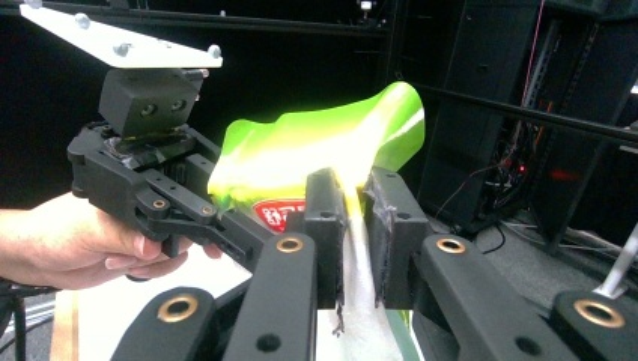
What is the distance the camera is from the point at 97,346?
0.379 meters

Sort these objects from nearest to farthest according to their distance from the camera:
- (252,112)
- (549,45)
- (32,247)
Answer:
(32,247) < (252,112) < (549,45)

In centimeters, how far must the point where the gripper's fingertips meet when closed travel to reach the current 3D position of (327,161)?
3.1

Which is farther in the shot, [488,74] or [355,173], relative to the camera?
[488,74]

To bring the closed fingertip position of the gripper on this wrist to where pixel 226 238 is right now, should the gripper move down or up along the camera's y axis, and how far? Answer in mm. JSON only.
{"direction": "down", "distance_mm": 22}

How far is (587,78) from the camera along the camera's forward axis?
1.610m

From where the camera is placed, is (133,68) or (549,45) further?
(549,45)

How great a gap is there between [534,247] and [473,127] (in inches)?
31.40

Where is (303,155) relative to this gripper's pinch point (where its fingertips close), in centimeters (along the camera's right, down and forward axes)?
(-1.6, -1.8, 4.1)

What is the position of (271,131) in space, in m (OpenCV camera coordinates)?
(-0.025, -0.026, 0.178)

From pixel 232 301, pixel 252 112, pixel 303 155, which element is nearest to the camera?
pixel 232 301

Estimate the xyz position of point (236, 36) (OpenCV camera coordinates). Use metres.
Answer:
(-0.298, -0.524, 1.192)

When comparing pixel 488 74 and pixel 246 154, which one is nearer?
pixel 246 154

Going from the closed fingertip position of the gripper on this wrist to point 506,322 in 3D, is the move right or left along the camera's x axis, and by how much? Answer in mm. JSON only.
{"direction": "right", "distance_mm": 21}

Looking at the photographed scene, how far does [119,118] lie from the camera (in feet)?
0.567

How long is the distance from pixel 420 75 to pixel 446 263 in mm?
1580

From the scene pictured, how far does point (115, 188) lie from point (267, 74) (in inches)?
47.96

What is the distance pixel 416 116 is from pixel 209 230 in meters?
0.113

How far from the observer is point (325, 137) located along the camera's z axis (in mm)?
157

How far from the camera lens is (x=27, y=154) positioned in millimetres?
1019

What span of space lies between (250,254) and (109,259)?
0.365 ft

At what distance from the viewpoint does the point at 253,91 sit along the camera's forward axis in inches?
50.85

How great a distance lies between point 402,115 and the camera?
145 mm

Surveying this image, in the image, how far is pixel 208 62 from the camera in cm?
18.1

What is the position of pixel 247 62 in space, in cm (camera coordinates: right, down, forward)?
(-26.9, -44.8, 124.2)

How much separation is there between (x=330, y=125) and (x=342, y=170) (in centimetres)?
4.4

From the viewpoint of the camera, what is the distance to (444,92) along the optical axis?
130.4 centimetres
